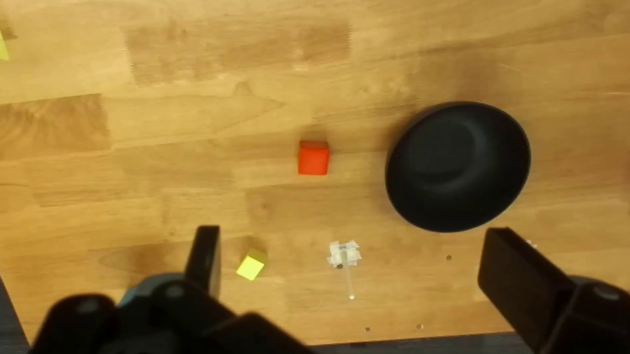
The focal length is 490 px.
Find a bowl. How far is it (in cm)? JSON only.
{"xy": [458, 168], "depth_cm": 65.0}
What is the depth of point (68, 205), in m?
0.702
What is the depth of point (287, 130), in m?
0.640
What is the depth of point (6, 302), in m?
1.761
